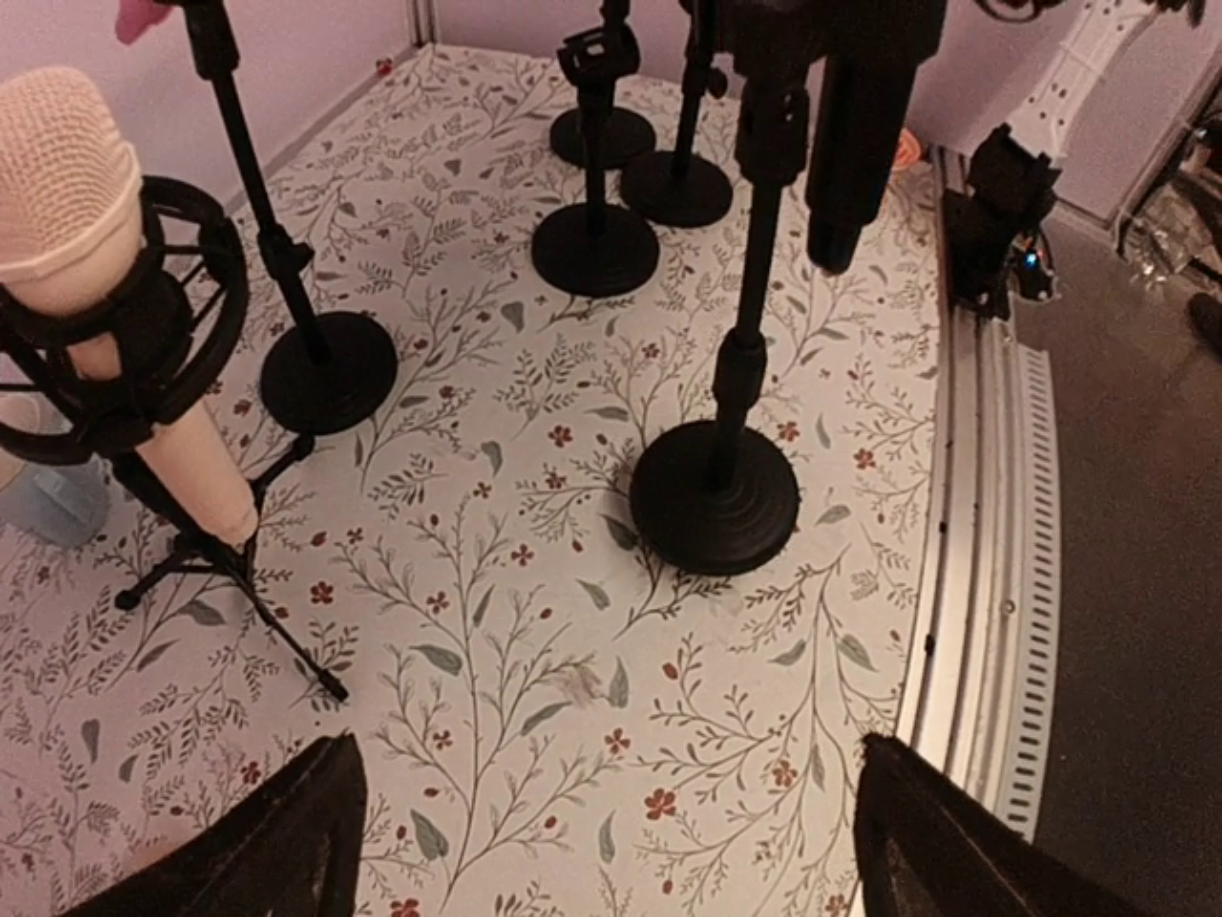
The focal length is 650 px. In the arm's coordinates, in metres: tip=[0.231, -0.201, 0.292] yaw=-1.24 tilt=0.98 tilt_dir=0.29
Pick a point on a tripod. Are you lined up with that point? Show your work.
Tripod: at (329, 373)
Spot straight below the gripper: (574, 794)
Gap right in the picture ≈ -0.191 m
Gap up in the picture ≈ 0.280 m
Picture right, in the arm's axes = (cos(yaw), sin(yaw)) = (cos(-1.24), sin(-1.24)) = (0.325, -0.946)
Picture up, in the arm's axes = (-sin(yaw), cos(yaw)) = (0.946, 0.325)
Move = gap right * picture right + gap up * picture up = -0.191 * (0.325, -0.946) + 0.280 * (0.946, 0.325) = (0.203, 0.272) m
New position = tip + move = (0.231, -0.201) + (0.203, 0.272) = (0.434, 0.071) m
Distance to move = sqrt(0.203^2 + 0.272^2) = 0.339 m
Lined up (within 0.02 m)? 0.339 >= 0.02, so no
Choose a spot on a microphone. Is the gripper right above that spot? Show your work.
Microphone: at (69, 170)
Spot straight below the gripper: (574, 794)
Gap right in the picture ≈ -0.121 m
Gap up in the picture ≈ 0.102 m
Picture right, in the arm's axes = (cos(yaw), sin(yaw)) = (cos(-1.24), sin(-1.24)) = (0.325, -0.946)
Picture up, in the arm's axes = (-sin(yaw), cos(yaw)) = (0.946, 0.325)
Move = gap right * picture right + gap up * picture up = -0.121 * (0.325, -0.946) + 0.102 * (0.946, 0.325) = (0.057, 0.148) m
New position = tip + move = (0.231, -0.201) + (0.057, 0.148) = (0.288, -0.053) m
Distance to move = sqrt(0.057^2 + 0.148^2) = 0.159 m
Lined up (within 0.02 m)? 0.159 >= 0.02, so no
